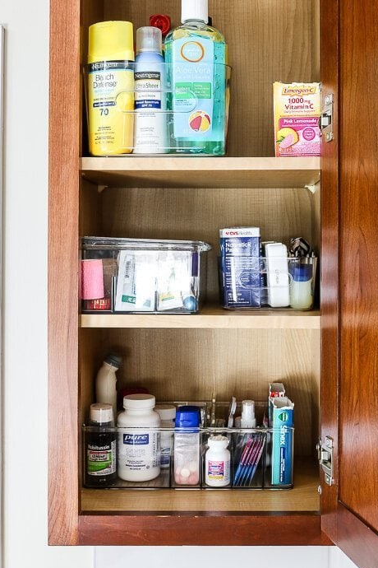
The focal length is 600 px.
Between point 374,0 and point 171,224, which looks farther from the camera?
point 171,224

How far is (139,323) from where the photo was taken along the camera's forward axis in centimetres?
82

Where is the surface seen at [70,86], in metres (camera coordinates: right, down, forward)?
(-0.16, -0.26, 0.80)

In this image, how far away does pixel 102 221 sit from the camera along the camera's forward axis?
105cm

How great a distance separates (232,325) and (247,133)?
1.31 feet

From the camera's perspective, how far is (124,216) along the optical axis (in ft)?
3.45

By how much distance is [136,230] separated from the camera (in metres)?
1.05

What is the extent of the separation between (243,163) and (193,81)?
133 mm

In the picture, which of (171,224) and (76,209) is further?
(171,224)

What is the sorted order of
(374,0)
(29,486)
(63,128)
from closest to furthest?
(374,0) < (63,128) < (29,486)

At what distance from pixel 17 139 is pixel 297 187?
48 centimetres

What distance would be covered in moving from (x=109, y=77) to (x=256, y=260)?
336mm

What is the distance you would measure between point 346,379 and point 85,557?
23.1 inches

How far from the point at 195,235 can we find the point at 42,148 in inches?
11.6

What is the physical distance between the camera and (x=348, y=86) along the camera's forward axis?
67 centimetres

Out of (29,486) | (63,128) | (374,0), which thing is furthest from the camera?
(29,486)

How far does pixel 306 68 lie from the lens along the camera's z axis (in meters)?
1.04

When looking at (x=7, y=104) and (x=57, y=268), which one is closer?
(x=57, y=268)

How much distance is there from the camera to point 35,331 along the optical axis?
979 mm

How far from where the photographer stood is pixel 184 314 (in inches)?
33.2

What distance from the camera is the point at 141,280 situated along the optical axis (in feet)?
2.79

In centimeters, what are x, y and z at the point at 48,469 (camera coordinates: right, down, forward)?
(-19, 25, 80)

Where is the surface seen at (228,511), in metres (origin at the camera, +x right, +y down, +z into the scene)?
(0.05, 0.31, 0.82)
